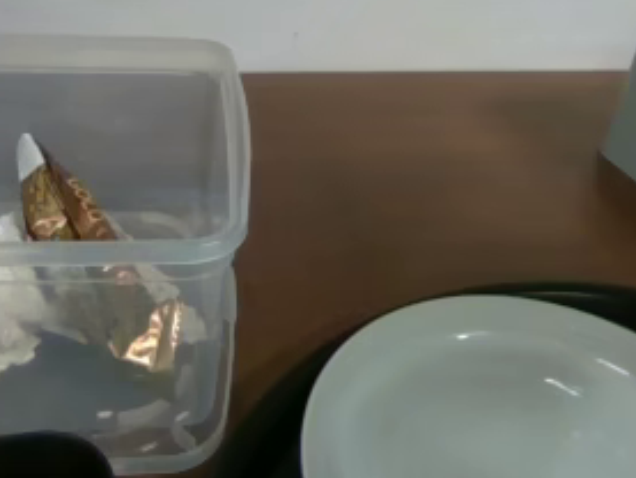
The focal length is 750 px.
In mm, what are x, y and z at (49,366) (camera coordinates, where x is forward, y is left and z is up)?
(274, 98, -46)

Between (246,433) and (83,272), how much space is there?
95mm

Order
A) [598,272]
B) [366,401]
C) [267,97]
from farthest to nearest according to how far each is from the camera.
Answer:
[267,97], [598,272], [366,401]

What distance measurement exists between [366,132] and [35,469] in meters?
0.361

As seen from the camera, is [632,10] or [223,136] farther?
[632,10]

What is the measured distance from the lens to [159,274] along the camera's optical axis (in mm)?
240

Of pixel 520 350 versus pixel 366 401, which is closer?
pixel 366 401

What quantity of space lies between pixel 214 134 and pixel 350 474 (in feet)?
0.567

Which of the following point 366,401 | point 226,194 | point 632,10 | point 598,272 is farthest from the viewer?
point 632,10

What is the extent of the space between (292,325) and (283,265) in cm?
4.9

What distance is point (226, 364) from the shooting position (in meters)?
0.336

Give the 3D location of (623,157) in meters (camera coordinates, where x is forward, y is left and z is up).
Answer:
(0.524, -0.214, 0.058)

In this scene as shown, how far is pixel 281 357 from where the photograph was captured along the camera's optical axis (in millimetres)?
352

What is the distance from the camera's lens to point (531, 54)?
66.9 cm

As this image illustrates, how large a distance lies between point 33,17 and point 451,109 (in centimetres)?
33.6

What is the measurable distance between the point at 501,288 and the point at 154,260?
0.686 ft

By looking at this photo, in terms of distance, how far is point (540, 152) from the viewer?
546mm

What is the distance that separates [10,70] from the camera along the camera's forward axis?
0.374 metres

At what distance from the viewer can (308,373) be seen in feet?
1.035

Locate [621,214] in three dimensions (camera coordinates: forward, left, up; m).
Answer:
(0.481, -0.193, 0.016)

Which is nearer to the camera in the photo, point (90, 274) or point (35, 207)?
point (90, 274)

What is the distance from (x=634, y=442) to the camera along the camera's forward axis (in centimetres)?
31.8

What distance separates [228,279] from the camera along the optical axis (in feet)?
0.855
